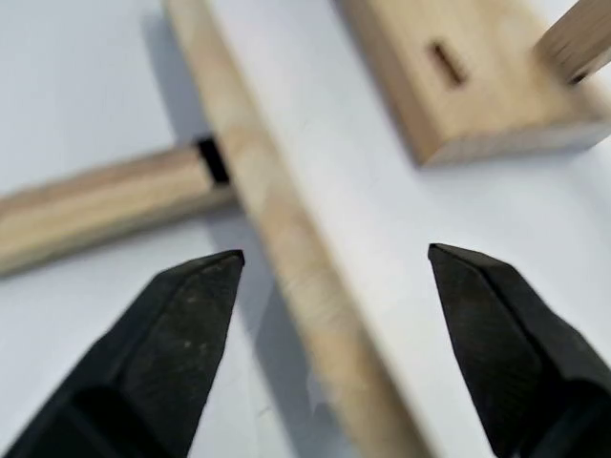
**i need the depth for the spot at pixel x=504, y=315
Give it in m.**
About 0.059 meters from the camera.

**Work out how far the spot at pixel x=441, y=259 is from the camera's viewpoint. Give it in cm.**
Roughly 8.8 centimeters.

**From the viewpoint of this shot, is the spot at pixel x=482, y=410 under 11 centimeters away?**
yes

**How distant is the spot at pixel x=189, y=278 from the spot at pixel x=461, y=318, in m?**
Somewhere around 0.070 meters.

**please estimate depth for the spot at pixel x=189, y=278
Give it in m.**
It's 0.069 meters away.

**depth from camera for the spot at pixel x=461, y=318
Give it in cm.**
I'd say 7.6 centimeters.

